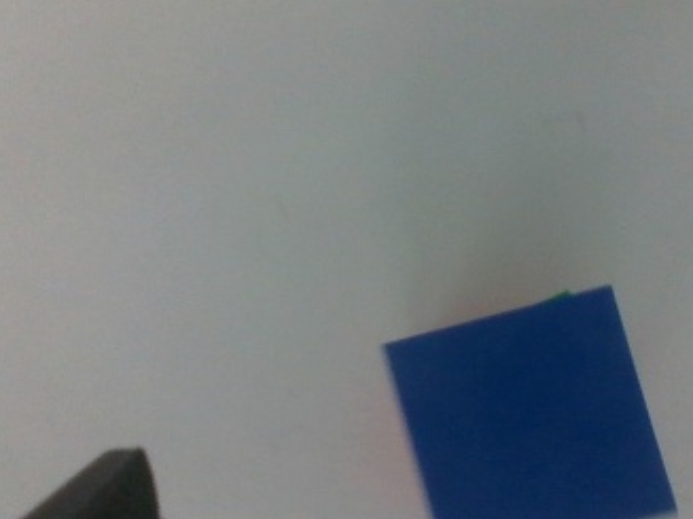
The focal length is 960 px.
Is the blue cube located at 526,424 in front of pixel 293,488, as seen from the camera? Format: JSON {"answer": true}
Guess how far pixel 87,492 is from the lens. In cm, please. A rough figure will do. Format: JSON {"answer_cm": 10}
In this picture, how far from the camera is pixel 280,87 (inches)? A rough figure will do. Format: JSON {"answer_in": 14}
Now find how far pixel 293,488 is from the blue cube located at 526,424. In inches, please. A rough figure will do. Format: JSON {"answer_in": 6}
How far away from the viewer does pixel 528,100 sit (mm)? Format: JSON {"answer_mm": 346}
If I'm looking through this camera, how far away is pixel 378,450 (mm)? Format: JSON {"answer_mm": 335}
